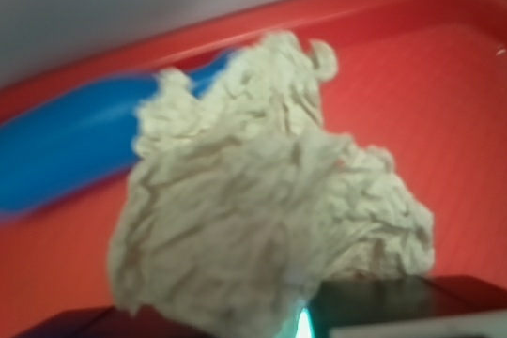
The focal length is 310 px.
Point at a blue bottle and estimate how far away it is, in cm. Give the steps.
Pixel: (60, 151)
Opposite edges: (49, 101), (86, 185)
Apparent span = √((86 − 49)² + (185 − 101)²) = 92 px
True span ≈ 3.4 cm
Distance = focal length × true span ÷ apparent span = 310 × 3.4 ÷ 92 = 11.5 cm
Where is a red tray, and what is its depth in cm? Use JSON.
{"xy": [473, 109], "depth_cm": 13.4}
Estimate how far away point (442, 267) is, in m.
0.133
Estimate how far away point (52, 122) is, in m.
0.108
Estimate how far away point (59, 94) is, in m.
0.116
